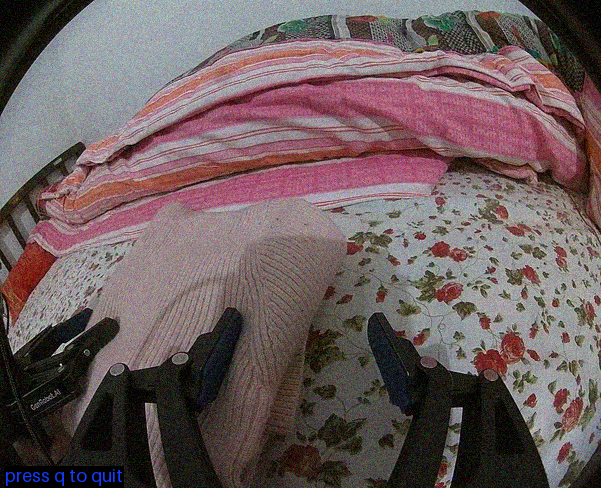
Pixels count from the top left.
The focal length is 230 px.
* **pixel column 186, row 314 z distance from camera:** 0.119 meters.
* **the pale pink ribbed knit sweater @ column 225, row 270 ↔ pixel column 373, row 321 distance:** 0.091 meters.
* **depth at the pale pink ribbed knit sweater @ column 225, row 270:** 0.137 meters.
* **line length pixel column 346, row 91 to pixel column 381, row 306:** 0.227 meters.
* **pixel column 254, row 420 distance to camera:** 0.076 meters.
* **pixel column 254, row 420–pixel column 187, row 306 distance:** 0.078 meters.
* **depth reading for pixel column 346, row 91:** 0.208 meters.
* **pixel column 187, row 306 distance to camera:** 0.123 meters.
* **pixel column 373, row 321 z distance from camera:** 0.103 meters.
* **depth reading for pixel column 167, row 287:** 0.137 meters.
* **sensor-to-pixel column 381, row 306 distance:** 0.142 meters.
